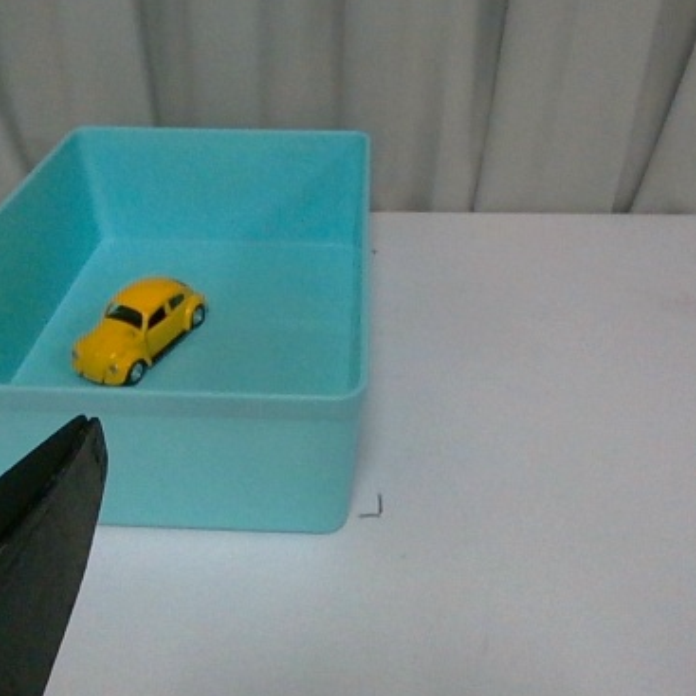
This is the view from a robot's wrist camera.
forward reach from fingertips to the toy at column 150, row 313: 32.9 cm
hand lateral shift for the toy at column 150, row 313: 12.3 cm left
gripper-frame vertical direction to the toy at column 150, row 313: down
